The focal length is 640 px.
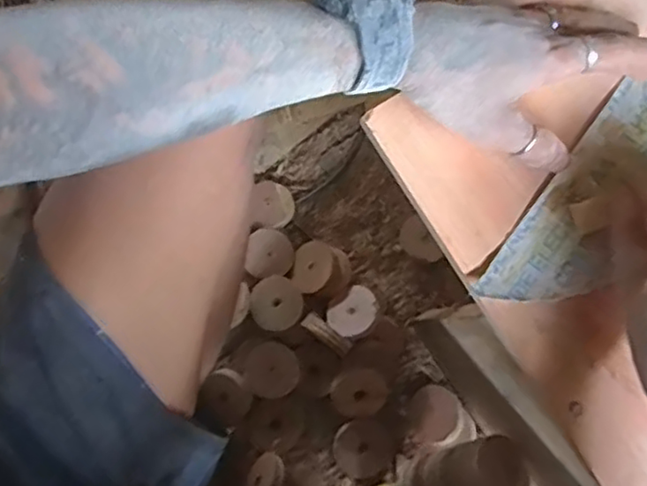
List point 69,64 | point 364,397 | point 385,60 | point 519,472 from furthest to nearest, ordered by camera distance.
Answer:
point 364,397
point 519,472
point 385,60
point 69,64

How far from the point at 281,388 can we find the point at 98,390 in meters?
0.250

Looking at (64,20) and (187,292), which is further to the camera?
(187,292)

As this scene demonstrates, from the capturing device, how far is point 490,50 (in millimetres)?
314

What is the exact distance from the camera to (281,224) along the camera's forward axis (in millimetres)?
671

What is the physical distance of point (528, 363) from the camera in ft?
1.155

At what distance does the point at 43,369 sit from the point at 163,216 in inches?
4.50

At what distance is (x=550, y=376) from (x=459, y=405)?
27.8cm

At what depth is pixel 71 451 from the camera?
1.348ft

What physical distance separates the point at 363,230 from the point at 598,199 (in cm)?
34.5

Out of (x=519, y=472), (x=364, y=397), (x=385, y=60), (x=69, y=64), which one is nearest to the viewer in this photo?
(x=69, y=64)

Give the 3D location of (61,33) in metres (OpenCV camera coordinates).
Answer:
(-0.101, -0.082, 0.244)

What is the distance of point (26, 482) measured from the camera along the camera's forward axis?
41.9 centimetres

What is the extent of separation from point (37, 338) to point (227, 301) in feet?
0.420

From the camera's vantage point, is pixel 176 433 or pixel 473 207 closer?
pixel 473 207

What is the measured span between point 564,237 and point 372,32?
0.163 meters

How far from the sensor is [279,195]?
68.2cm

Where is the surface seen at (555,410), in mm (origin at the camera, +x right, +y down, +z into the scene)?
(124, 87, 351)

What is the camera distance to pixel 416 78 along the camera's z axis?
315 mm

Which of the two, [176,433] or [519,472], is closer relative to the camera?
[176,433]

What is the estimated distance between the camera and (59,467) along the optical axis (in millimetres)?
413

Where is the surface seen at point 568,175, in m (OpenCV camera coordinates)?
(0.141, -0.040, 0.361)

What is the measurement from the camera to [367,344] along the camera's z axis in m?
0.638
